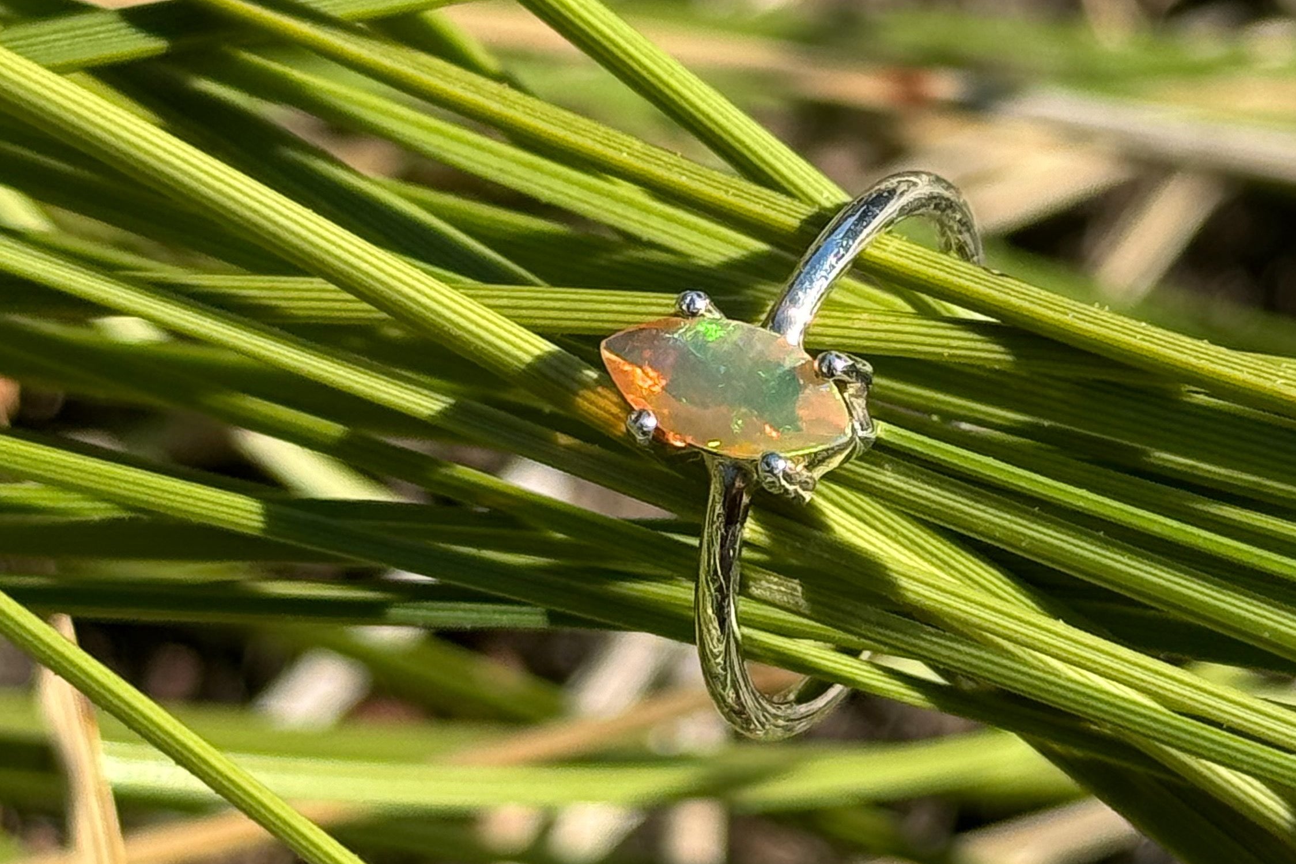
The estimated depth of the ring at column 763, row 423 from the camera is 10 cm.
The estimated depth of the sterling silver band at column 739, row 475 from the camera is 10 cm.
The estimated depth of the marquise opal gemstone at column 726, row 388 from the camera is 10 cm.
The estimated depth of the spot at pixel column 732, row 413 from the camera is 10 cm.
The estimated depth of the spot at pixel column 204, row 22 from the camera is 11 cm.
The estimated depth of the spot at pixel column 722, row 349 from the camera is 10 cm.
